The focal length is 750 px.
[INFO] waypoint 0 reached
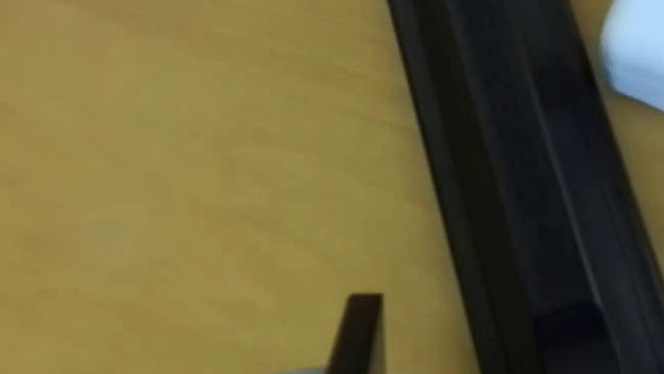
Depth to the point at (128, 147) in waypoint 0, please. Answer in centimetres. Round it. Approx. 25cm
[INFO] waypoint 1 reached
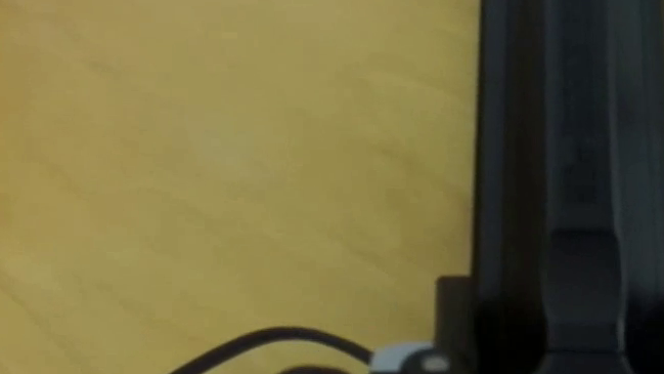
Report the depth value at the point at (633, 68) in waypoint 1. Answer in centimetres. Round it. Approx. 16cm
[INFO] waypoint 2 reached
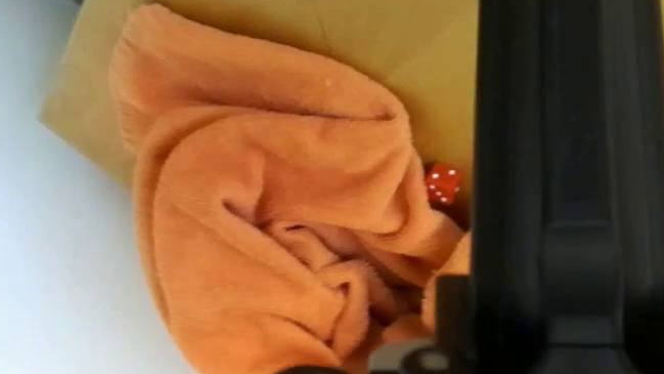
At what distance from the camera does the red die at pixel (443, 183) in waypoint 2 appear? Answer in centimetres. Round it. Approx. 40cm
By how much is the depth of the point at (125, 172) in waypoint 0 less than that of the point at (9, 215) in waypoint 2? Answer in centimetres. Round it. 37cm
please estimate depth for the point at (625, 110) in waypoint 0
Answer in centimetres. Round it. Approx. 20cm
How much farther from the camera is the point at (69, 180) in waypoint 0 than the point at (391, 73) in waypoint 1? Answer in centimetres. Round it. 4cm
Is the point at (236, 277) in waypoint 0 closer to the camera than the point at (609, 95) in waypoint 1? No
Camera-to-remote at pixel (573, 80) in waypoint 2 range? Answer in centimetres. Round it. Approx. 16cm
